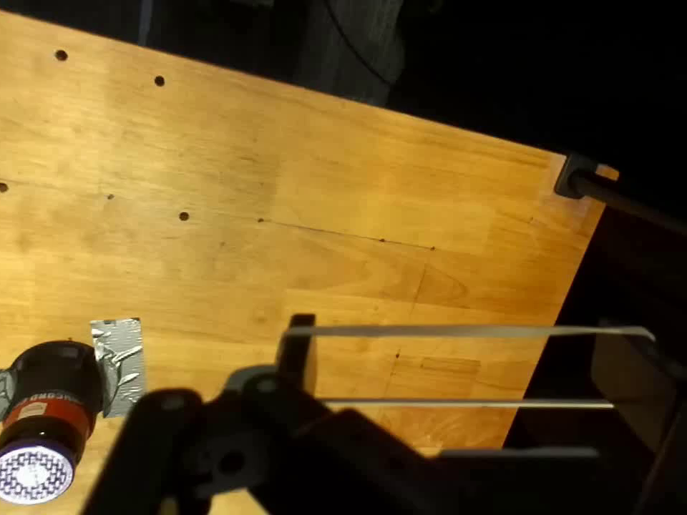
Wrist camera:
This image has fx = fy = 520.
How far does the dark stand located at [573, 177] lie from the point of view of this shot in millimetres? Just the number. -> 645
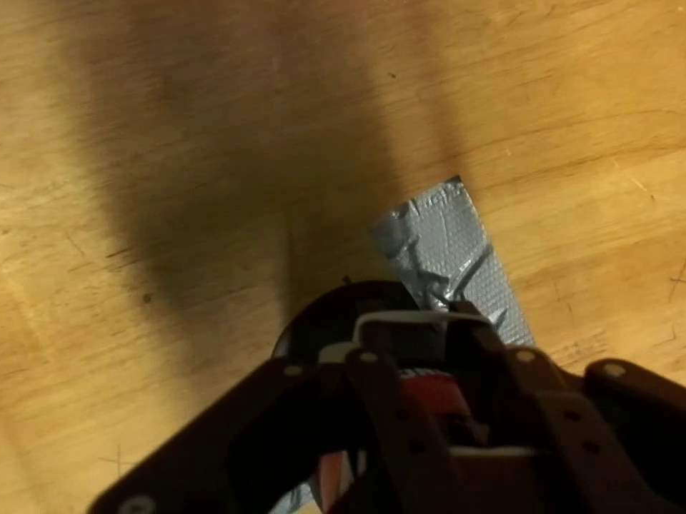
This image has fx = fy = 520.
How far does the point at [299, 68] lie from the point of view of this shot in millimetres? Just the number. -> 223
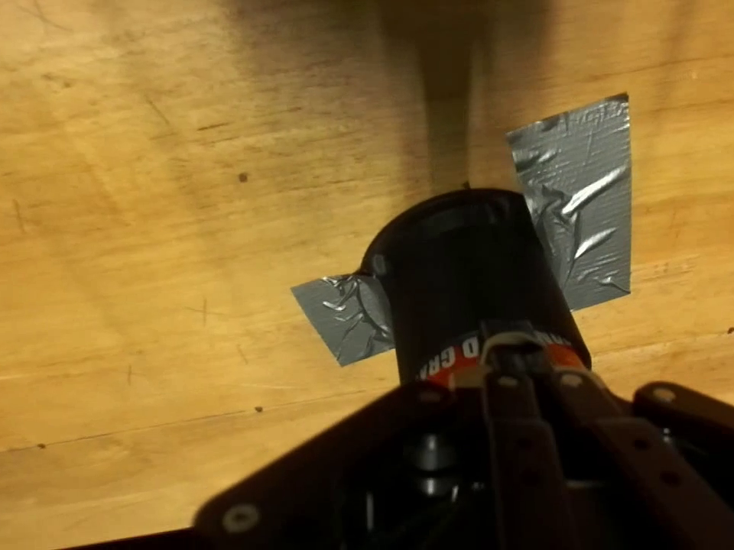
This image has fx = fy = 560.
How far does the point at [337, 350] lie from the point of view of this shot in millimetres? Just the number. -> 316
